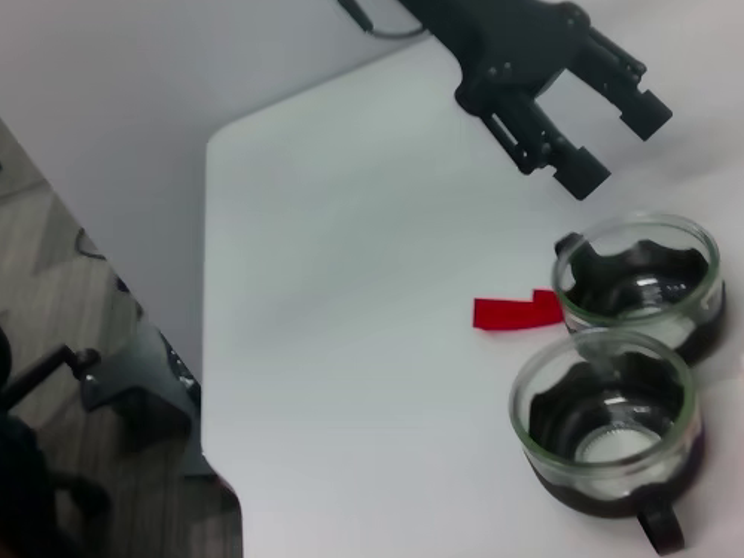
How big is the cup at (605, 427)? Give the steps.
Actual span ≈ 8.2 cm
Edge pixels: (587, 514), (627, 331)
Span in pixels = √((627 − 587)² + (514 − 331)²) = 187 px
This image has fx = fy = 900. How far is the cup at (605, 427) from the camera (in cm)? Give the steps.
Depth = focal length × actual span ÷ span in pixels = 900 × 8.2 ÷ 187 = 39.5 cm
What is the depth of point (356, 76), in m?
0.793
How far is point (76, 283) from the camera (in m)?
2.362
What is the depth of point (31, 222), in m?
2.746
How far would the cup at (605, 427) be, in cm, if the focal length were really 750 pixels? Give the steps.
Depth = focal length × actual span ÷ span in pixels = 750 × 8.2 ÷ 187 = 32.9 cm
